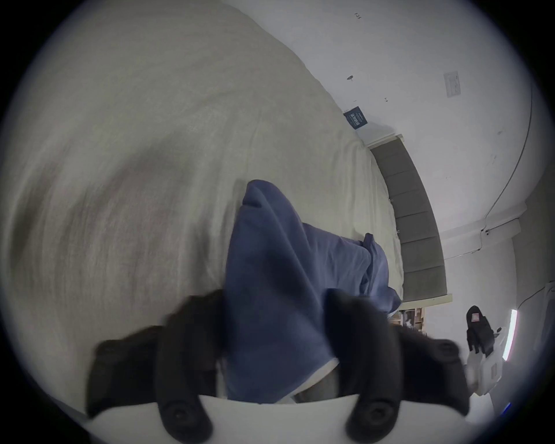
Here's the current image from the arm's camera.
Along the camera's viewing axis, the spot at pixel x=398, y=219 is 31.8 inches out.
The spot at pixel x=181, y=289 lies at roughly 3.1 inches from the camera.
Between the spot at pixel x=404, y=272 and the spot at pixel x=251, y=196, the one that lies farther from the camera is the spot at pixel x=404, y=272.
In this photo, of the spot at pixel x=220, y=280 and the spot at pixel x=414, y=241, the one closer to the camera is the spot at pixel x=220, y=280.
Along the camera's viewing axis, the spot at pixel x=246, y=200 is 5.1 inches out.
